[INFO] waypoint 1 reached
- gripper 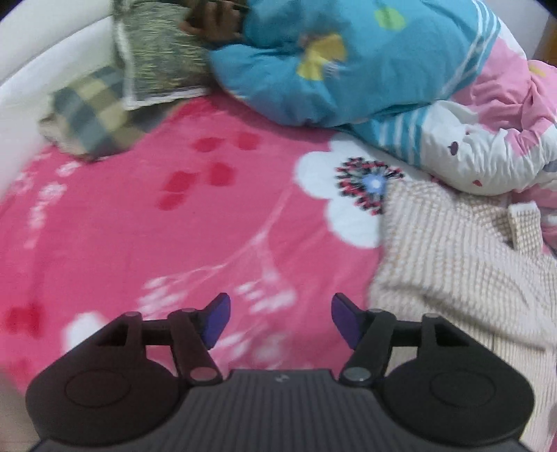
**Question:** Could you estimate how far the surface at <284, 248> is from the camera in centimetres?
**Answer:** 31.3 centimetres.

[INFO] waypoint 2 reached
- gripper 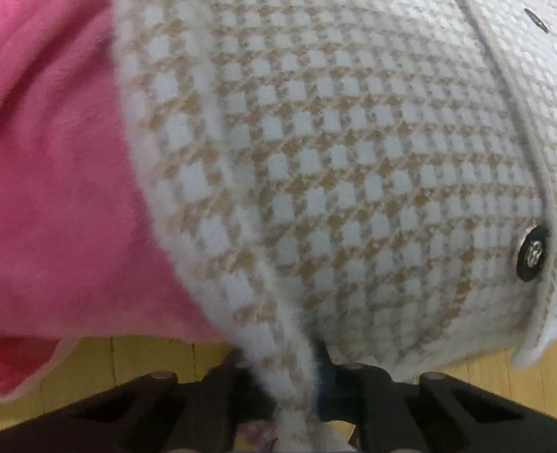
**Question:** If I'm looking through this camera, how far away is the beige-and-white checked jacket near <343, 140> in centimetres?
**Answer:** 11.8 centimetres.

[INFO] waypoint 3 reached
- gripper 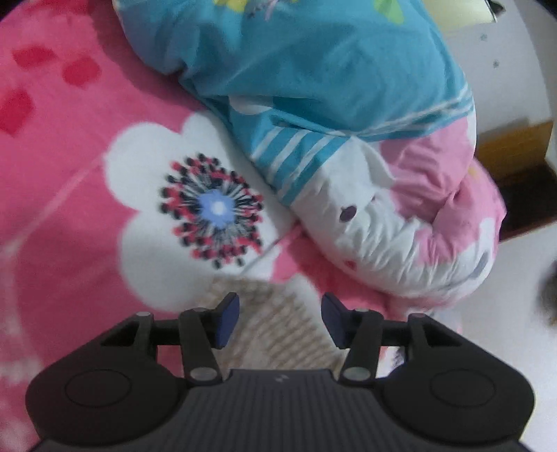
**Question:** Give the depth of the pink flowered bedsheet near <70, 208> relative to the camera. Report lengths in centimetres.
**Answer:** 15.3 centimetres.

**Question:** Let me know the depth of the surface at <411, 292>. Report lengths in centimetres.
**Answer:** 36.0 centimetres.

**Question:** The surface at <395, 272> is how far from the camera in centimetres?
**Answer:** 32.2 centimetres.

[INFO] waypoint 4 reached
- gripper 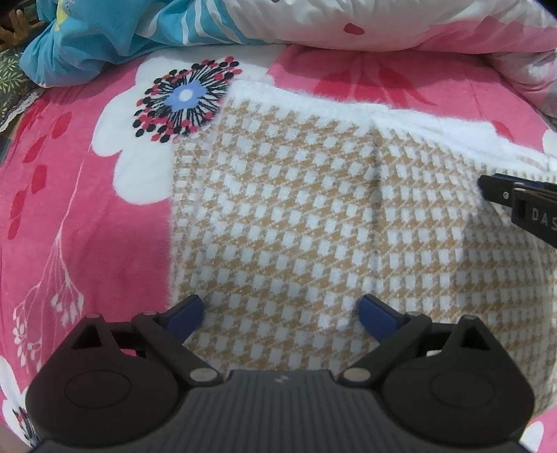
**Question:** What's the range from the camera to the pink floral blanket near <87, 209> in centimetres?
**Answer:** 21.0 centimetres.

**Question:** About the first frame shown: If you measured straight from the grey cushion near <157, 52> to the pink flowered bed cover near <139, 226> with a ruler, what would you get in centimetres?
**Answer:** 32.4 centimetres.

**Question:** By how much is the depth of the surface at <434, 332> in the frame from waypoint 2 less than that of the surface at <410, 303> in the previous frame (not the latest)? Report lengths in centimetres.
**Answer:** 31.2 centimetres.

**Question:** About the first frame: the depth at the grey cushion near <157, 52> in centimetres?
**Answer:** 34.1 centimetres.

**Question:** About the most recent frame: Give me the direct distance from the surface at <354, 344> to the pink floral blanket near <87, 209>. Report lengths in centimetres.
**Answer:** 26.5 centimetres.

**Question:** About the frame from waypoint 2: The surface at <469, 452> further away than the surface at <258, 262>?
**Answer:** No.

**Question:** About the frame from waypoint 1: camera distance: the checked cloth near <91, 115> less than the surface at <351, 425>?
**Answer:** No.

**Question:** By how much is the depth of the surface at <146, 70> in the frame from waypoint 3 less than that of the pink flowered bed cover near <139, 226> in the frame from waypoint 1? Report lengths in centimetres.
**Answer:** 7.8 centimetres.

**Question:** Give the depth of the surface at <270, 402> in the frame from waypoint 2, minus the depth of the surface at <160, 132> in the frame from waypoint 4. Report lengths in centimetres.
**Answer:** -12.6 centimetres.

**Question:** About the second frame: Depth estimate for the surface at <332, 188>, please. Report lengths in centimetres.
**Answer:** 11.7 centimetres.

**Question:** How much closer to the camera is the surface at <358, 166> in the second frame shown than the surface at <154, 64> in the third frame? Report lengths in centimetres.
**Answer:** 8.9 centimetres.

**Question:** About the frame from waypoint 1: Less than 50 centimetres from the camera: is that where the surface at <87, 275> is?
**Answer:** Yes.

